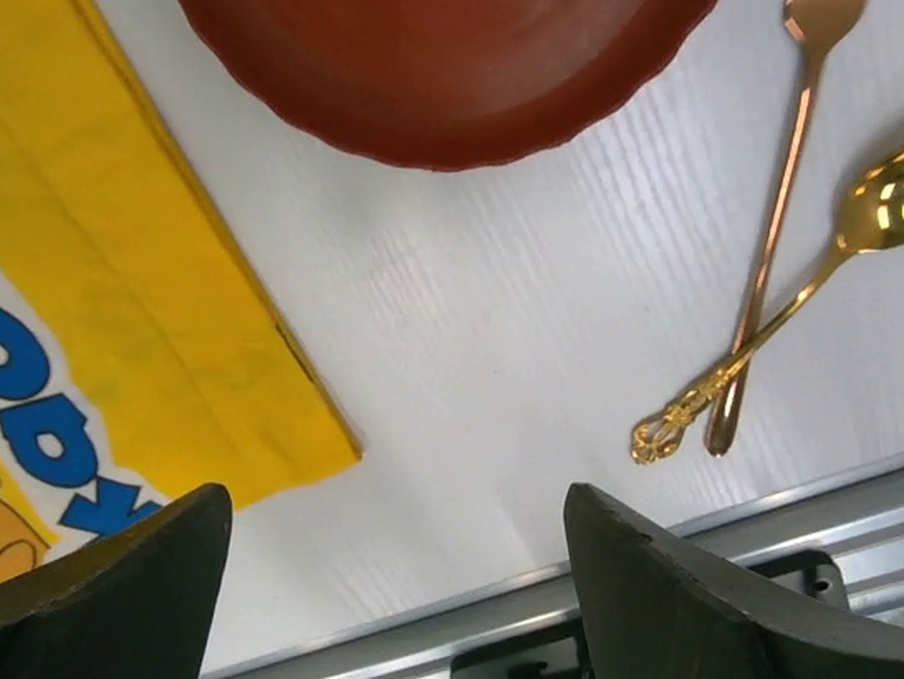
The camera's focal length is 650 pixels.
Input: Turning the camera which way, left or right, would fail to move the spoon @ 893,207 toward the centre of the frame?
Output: left
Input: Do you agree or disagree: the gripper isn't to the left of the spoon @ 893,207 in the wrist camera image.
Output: disagree
